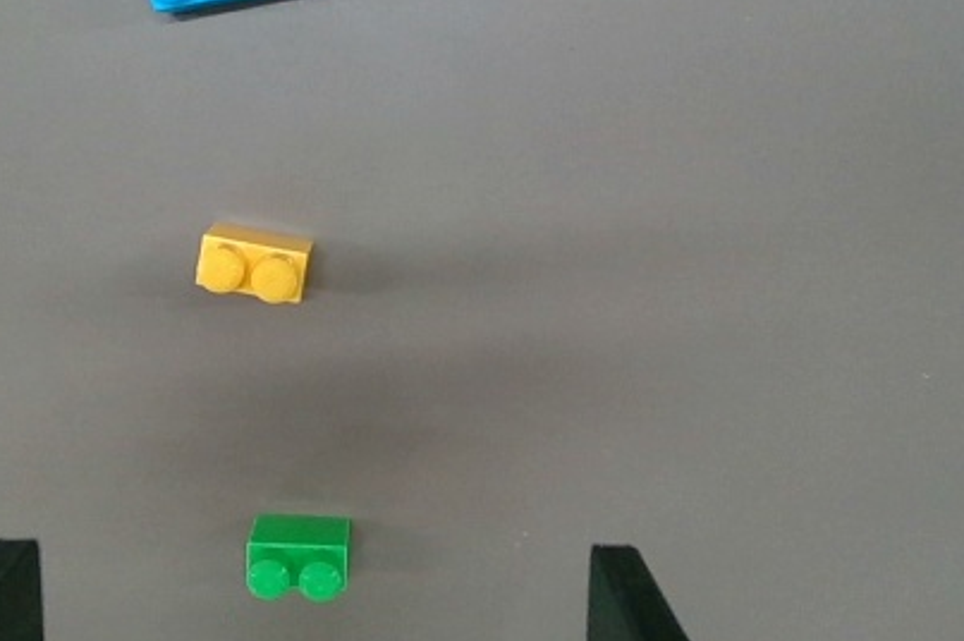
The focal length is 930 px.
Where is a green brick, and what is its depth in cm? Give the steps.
Position in the image: (300, 551)
Opposite edges: (247, 555), (347, 560)
Apparent size = sqrt((347 - 247)^2 + (560 - 555)^2) = 100 px
Physical size: about 6.3 cm
Depth = focal length * physical size / apparent size = 930 * 6.3 / 100 = 58.6 cm
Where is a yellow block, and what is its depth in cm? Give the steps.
Position in the image: (245, 261)
Opposite edges: (199, 254), (305, 274)
Apparent size = sqrt((305 - 199)^2 + (274 - 254)^2) = 108 px
Physical size: about 6.3 cm
Depth = focal length * physical size / apparent size = 930 * 6.3 / 108 = 54.2 cm
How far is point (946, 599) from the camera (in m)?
0.627
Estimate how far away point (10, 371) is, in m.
0.598
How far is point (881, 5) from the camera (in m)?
0.555
